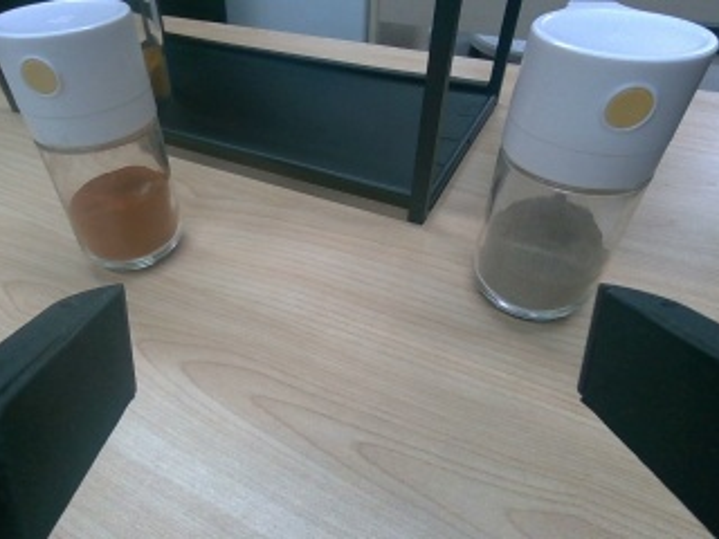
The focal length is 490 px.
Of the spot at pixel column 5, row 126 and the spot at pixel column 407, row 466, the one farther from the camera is the spot at pixel column 5, row 126.
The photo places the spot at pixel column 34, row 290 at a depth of 0.236 metres.
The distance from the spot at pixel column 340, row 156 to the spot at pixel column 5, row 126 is 0.286 metres.
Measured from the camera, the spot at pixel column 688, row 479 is 0.079 metres away.
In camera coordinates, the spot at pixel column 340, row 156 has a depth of 0.331 metres.
